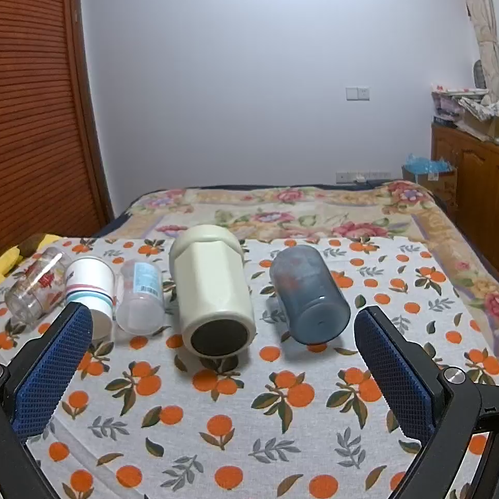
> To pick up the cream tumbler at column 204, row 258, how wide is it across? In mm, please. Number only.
69
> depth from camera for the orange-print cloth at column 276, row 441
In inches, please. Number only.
7.9
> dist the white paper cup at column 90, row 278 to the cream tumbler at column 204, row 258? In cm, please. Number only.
13.9
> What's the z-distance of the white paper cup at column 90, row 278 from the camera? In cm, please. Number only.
34.0
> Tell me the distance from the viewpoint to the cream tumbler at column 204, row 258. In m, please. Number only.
0.325
